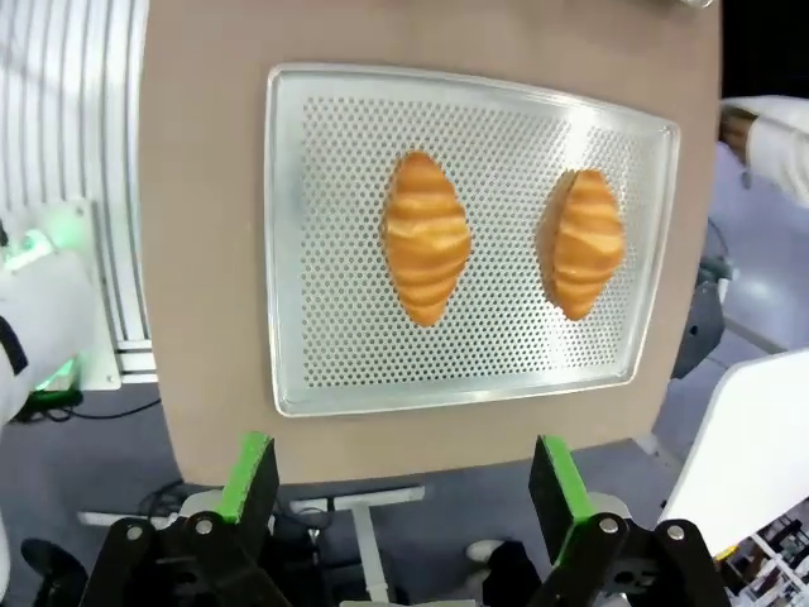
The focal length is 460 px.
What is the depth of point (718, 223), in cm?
156.8
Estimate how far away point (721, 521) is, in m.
0.775
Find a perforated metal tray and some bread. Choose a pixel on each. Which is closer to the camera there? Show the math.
Perforated metal tray: at (349, 353), depth ≈ 41.7 cm
Bread: at (425, 230), depth ≈ 34.5 cm
Depths: 34.5 < 41.7
Closer to the camera: bread
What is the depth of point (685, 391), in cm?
185.0
